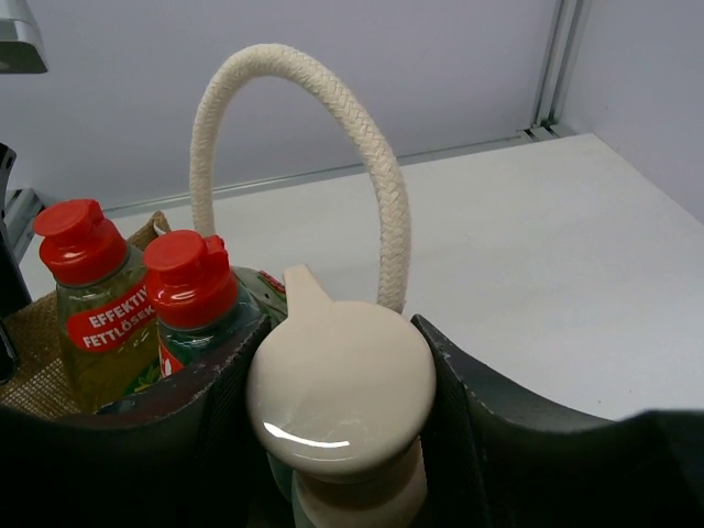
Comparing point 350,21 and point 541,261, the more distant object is point 350,21.
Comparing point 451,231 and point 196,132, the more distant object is point 451,231.
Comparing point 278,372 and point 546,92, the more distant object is point 546,92.
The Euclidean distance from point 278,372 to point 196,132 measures 4.5 inches.
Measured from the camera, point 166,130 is 21.8 inches away.
